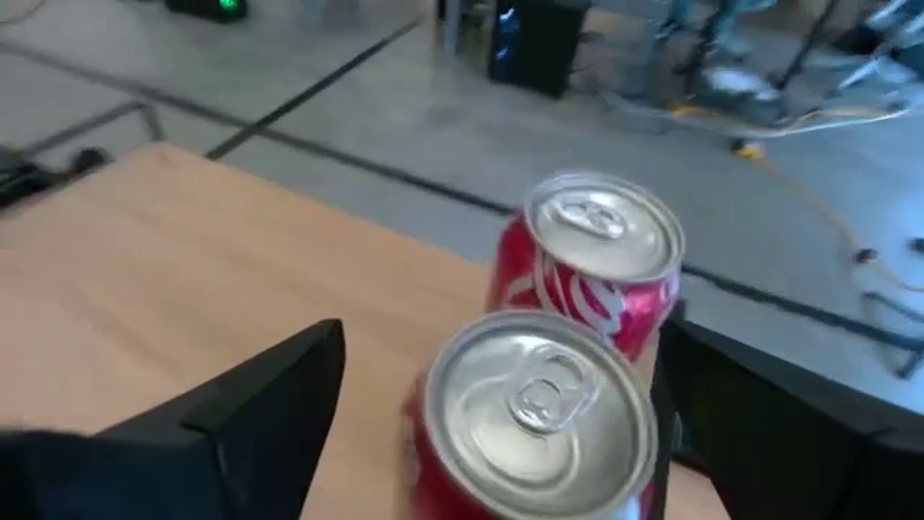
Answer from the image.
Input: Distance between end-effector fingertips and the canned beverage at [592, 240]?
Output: Estimated at 59 mm.
